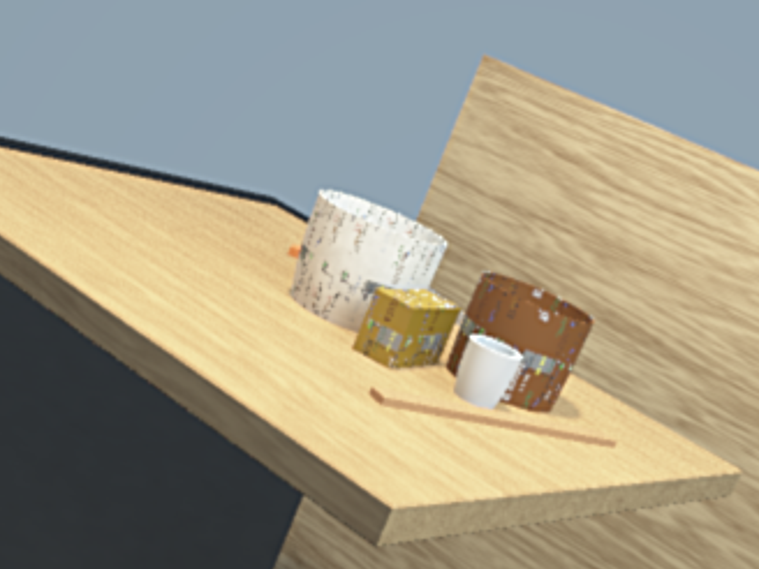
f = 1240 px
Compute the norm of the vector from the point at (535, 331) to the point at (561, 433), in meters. 0.09 meters
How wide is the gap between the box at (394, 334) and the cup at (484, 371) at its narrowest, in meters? 0.04 meters
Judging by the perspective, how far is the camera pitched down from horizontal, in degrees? 11 degrees
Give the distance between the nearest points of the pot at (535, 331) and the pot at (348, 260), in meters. 0.04 meters
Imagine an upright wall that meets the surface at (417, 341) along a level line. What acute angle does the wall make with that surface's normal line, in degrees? 90 degrees
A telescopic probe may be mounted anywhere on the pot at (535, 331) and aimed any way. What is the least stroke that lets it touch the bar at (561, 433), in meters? 0.04 meters
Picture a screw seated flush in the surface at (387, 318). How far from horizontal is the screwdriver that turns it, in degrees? 0 degrees
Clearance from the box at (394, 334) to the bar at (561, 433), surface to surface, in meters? 0.07 meters
